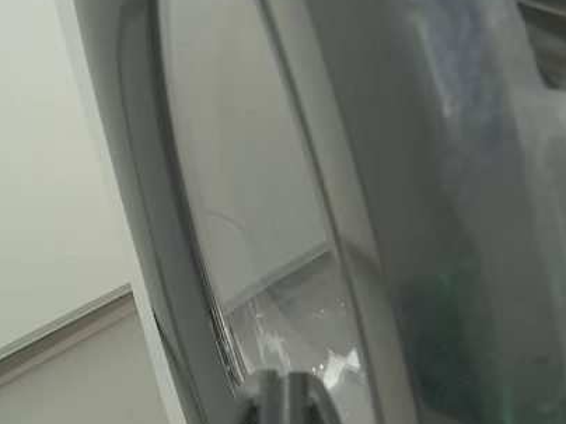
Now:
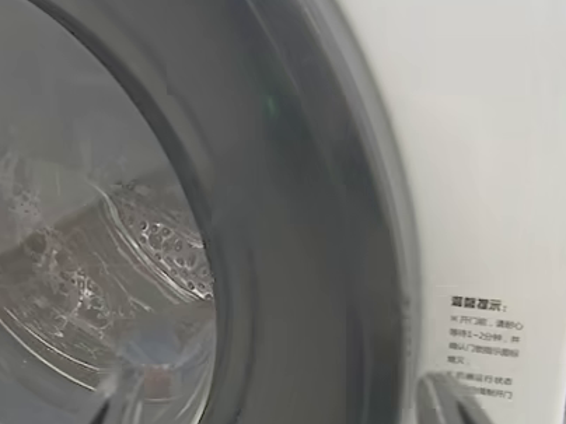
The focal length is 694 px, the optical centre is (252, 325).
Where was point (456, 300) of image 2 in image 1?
out of view
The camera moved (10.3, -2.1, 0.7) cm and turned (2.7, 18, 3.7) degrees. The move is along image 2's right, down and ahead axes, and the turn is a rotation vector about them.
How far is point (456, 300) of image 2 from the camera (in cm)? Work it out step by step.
Same point in image 1: out of view, so can't triangulate
Estimated depth ≈ 26.7 cm
